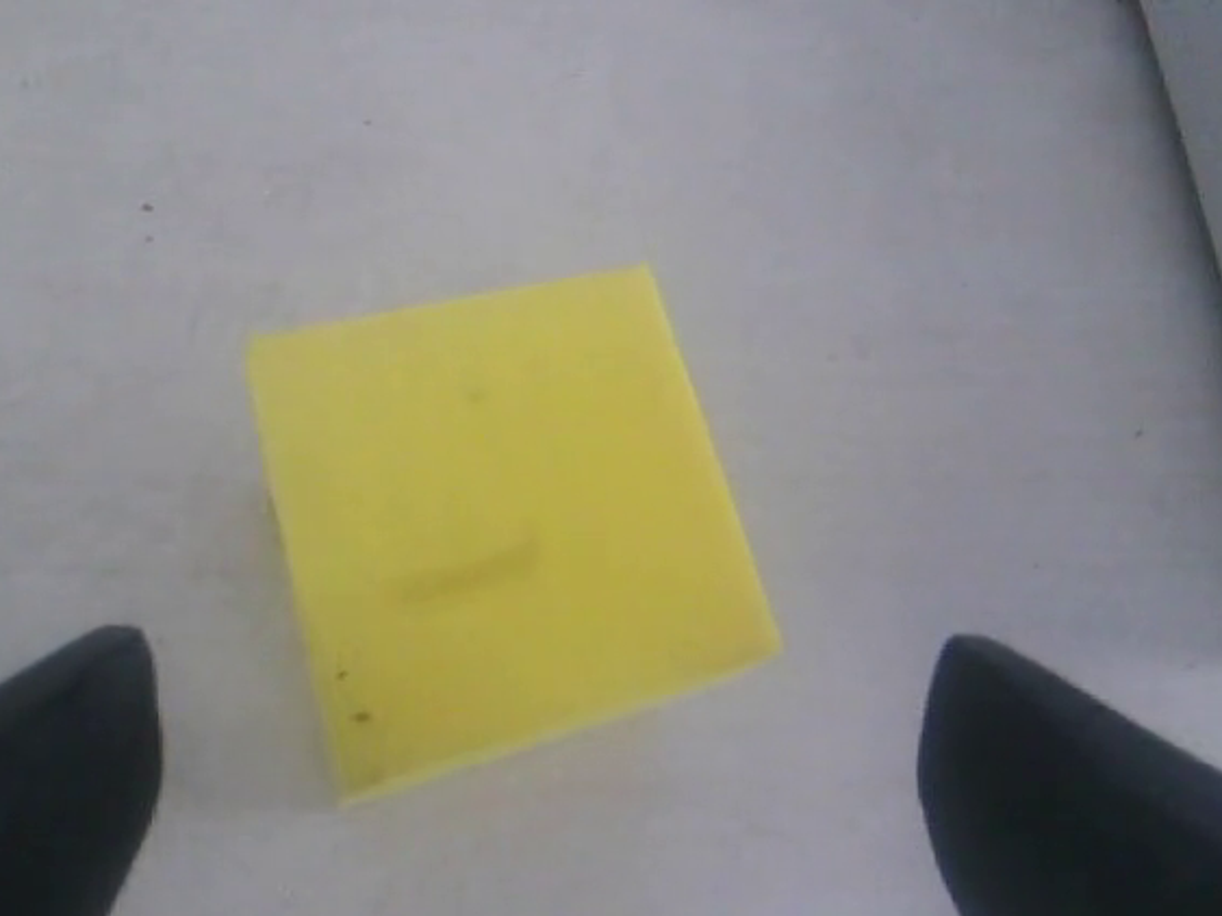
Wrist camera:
(1) how wide the yellow cube at 515,541 is, in cm? Return JSON.
Solution: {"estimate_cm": 6.0}
(2) Tell me the distance from the camera to the yellow cube at 515,541. Answer in cm. Return JSON.
Solution: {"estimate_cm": 14.0}
